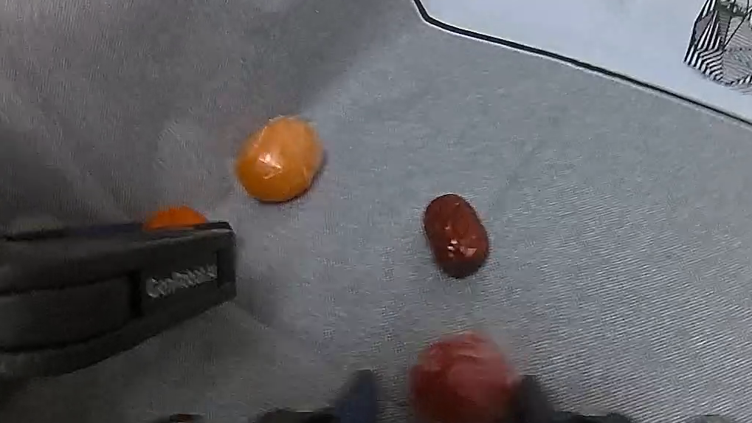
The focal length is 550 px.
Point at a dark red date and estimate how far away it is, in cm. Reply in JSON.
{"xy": [454, 233], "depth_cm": 19.5}
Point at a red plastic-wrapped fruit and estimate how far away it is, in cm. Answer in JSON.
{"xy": [463, 383], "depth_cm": 13.5}
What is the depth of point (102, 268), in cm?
8.5
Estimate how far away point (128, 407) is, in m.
0.176
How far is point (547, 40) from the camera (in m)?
0.297
